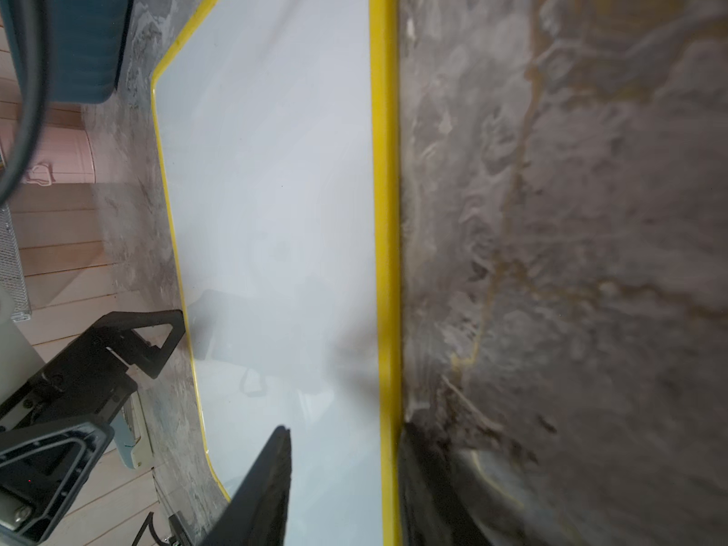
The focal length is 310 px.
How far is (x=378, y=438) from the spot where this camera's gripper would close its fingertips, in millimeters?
18

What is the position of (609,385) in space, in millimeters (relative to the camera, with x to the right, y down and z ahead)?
(47, 20, 61)

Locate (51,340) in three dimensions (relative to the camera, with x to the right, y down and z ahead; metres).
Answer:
(-0.643, 0.130, 0.590)

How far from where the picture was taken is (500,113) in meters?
0.07

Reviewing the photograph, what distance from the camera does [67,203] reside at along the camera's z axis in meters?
0.63

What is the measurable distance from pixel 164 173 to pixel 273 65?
0.17 m

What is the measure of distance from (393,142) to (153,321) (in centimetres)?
25.6

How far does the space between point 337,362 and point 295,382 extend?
0.118 feet

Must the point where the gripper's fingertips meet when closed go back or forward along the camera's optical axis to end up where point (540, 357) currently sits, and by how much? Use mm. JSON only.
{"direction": "back", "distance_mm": 27}

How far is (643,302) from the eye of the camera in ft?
0.18

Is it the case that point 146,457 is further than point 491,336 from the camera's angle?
Yes

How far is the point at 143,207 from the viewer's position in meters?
0.30

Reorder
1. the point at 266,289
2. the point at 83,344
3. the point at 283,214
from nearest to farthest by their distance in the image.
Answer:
the point at 283,214
the point at 266,289
the point at 83,344

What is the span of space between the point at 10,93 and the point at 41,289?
0.34 m

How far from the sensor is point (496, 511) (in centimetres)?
8.3

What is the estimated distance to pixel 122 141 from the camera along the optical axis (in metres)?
0.32

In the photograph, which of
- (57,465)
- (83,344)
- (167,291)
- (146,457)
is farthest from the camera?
(146,457)

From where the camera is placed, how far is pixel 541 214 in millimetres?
64

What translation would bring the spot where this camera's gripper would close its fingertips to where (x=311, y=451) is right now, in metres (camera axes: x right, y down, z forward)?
(-0.020, 0.029, 0.049)

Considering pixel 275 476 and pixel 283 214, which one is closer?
pixel 275 476

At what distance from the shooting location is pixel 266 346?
0.502ft

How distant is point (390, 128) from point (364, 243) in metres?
0.03

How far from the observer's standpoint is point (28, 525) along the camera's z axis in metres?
0.15

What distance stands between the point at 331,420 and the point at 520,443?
76 millimetres

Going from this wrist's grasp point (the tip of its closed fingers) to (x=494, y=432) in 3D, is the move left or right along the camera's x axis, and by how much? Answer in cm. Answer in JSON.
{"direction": "right", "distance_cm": 3.8}

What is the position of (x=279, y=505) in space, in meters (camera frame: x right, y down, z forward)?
(-0.022, 0.055, 0.077)

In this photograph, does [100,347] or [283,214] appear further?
[100,347]
